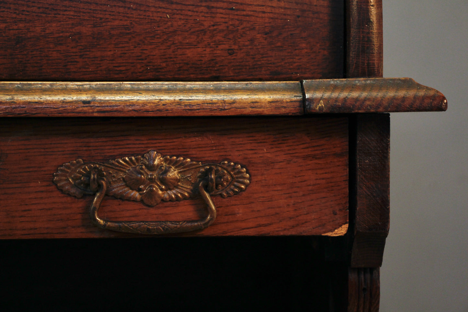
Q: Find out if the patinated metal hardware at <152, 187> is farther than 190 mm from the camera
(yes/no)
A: yes
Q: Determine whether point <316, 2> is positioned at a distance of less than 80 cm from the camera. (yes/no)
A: yes
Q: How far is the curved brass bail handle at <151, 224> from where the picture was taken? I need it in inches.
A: 13.1 in
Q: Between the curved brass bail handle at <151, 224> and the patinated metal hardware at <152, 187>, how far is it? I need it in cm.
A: 2.4 cm
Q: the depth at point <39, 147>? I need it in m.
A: 0.329 m
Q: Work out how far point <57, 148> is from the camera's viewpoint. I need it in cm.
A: 33.1 cm
